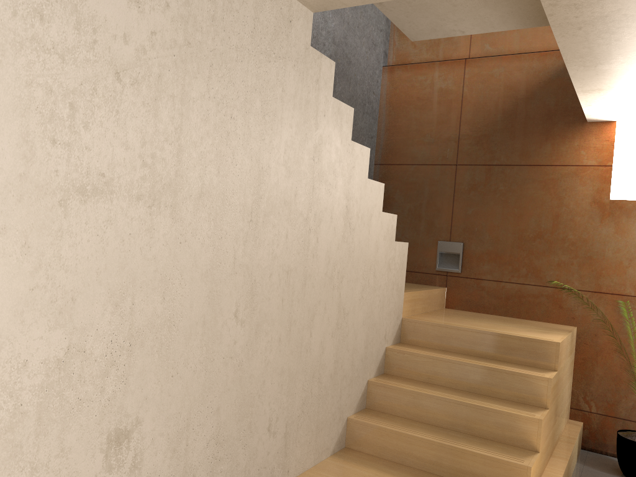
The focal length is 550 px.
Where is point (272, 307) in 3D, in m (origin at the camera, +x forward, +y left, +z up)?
(2.55, 0.21, -0.32)

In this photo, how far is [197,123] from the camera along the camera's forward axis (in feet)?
6.70

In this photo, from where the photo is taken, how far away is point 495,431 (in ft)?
10.2

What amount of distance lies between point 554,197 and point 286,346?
281 centimetres

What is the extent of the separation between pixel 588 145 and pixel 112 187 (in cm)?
379

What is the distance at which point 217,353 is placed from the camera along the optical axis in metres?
2.24

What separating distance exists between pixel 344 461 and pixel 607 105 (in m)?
2.93

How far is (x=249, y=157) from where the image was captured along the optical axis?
7.62 ft

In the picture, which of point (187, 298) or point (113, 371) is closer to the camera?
point (113, 371)

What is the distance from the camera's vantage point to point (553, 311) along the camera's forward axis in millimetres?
4369

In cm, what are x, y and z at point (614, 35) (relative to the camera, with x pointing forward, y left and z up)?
(262, -141, 97)

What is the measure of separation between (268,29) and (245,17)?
6.0 inches

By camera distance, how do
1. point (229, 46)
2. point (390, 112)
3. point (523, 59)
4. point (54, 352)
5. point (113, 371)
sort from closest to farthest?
point (54, 352) → point (113, 371) → point (229, 46) → point (523, 59) → point (390, 112)

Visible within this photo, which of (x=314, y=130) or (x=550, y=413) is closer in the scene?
(x=314, y=130)

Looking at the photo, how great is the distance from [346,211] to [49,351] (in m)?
1.84

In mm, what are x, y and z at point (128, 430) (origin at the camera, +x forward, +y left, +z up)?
(1868, 644, -650)

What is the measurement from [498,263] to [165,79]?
347 cm

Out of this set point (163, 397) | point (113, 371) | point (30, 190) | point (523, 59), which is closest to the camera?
point (30, 190)

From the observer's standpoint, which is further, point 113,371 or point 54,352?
point 113,371

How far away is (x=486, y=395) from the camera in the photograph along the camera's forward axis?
338 centimetres

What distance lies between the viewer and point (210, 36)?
206 centimetres

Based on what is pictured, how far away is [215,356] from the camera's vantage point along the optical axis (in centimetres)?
223

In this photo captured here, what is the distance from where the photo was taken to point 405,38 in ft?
17.1
